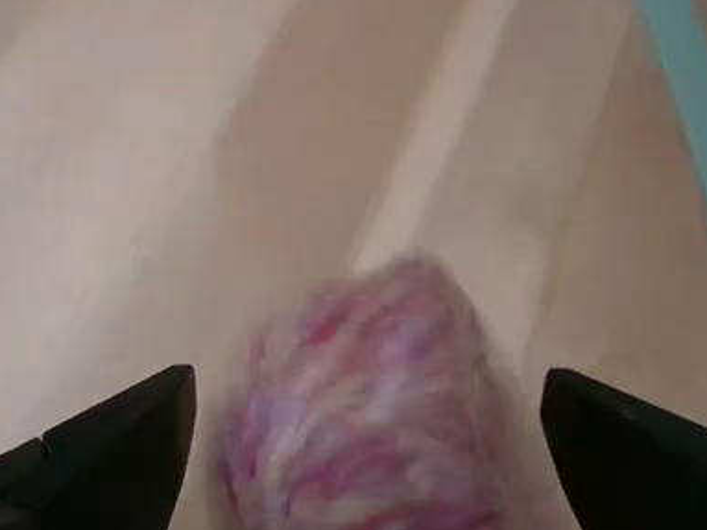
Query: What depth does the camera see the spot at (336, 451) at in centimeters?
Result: The depth is 10 cm.
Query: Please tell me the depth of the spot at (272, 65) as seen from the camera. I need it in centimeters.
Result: It's roughly 17 cm from the lens.
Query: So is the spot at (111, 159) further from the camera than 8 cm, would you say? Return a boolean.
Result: True
